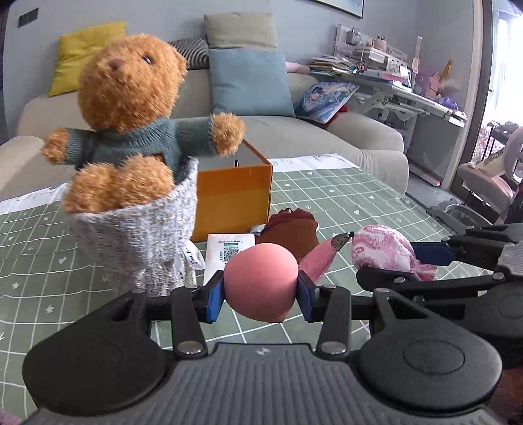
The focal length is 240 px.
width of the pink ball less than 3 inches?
Yes
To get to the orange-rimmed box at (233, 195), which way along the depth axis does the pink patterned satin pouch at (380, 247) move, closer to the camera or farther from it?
Farther
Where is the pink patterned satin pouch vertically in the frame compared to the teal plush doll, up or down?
Down
